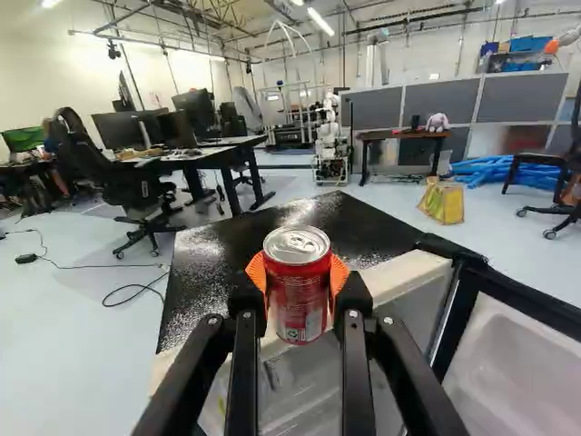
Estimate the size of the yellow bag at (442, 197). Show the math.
True size ≈ 35.8 cm
Edge pixels: (439, 222), (444, 182)
Size in pixels = √((444 − 439)² + (222 − 182)²) = 40 px
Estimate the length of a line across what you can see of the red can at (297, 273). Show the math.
True size ≈ 10.8 cm
Edge pixels: (297, 226), (297, 344)
Size in pixels = 344 − 226 = 118 px
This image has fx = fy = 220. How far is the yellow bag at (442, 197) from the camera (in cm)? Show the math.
Depth = focal length × true size ÷ size in pixels = 220 × 35.8 ÷ 40 = 196.9 cm
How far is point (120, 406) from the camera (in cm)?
88.8
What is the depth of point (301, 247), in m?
0.169
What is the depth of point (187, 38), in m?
5.963
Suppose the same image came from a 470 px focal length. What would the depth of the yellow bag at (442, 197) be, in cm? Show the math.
Depth = focal length × true size ÷ size in pixels = 470 × 35.8 ÷ 40 = 420.6 cm
